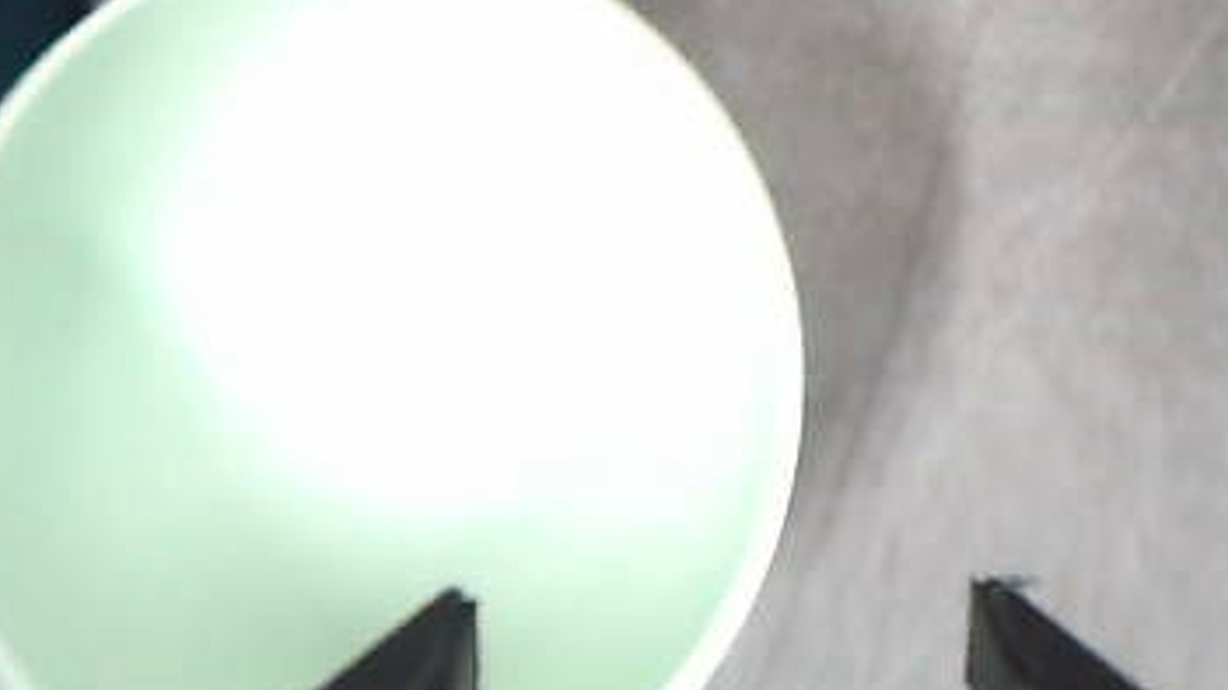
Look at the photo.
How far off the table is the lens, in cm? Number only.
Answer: 27.4
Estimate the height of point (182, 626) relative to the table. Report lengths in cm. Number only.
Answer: 2.3
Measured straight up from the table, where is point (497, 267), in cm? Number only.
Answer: 0.0
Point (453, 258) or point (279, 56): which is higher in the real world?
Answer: point (279, 56)
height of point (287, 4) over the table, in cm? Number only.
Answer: 3.9
